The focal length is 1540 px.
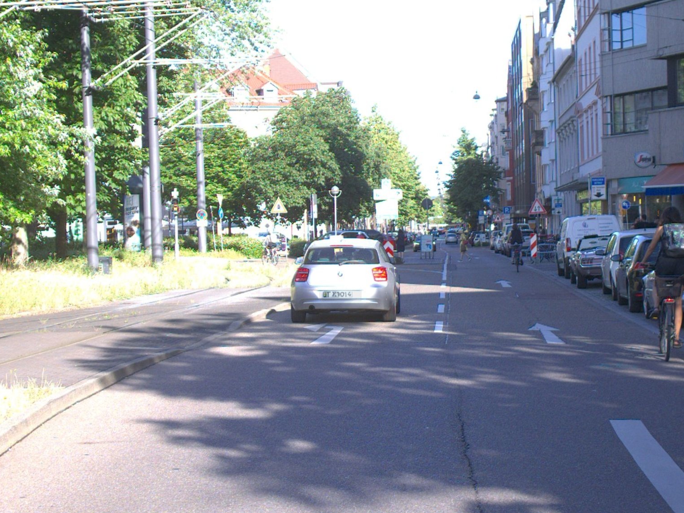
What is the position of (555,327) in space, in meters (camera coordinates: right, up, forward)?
(3.35, -1.10, 24.25)

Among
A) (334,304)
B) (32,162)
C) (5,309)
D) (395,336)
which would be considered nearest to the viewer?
(395,336)

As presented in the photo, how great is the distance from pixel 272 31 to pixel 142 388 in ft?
182

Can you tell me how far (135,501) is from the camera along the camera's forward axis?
877 cm

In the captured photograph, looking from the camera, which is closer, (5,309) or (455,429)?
(455,429)

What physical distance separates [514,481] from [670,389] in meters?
5.74

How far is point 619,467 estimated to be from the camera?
397 inches

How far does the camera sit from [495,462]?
10.4 meters

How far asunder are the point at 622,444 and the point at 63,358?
9.09m

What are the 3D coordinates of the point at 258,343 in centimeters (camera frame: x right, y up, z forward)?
(-116, -120, 2143)

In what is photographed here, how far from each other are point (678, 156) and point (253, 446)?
47450 millimetres

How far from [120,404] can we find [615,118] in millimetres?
66649

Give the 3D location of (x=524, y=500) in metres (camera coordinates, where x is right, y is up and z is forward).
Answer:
(1.05, -1.39, 8.91)

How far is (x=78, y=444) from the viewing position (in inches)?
438

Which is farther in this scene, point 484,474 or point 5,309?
point 5,309

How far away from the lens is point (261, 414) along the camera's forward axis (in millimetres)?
13115

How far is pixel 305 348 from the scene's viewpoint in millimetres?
20445

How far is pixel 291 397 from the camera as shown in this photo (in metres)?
14.4

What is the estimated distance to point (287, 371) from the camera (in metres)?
17.1

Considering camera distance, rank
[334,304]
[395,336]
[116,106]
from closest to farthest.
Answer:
[395,336]
[334,304]
[116,106]

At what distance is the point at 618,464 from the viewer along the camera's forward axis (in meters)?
10.1

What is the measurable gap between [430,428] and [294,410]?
66.7 inches
